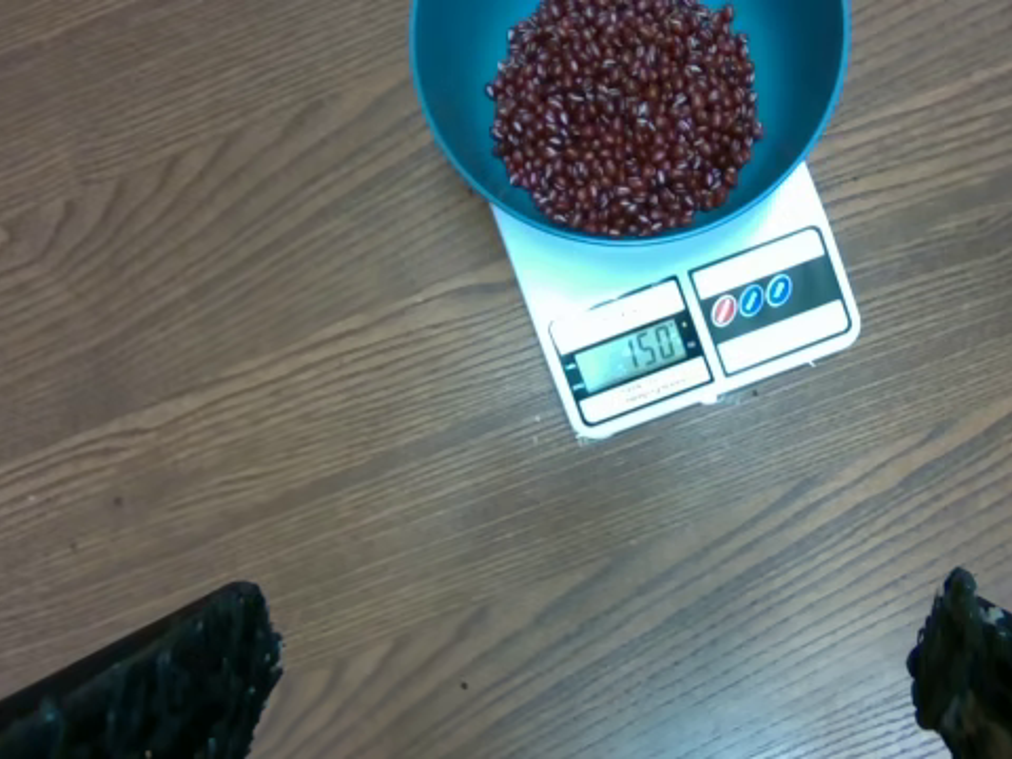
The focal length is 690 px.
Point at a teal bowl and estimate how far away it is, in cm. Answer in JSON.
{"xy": [798, 30], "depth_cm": 29.1}
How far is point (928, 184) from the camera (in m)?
0.357
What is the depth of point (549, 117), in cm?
30.4
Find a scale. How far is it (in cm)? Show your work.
Position in the image: (671, 319)
Edge pixels: (534, 328), (830, 231)
Apparent size = sqrt((830 - 534)^2 + (328 - 231)^2) = 311 px
Real size: about 15.3 cm
Depth = focal length * real size / apparent size = 690 * 15.3 / 311 = 33.9 cm
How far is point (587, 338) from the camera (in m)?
0.338
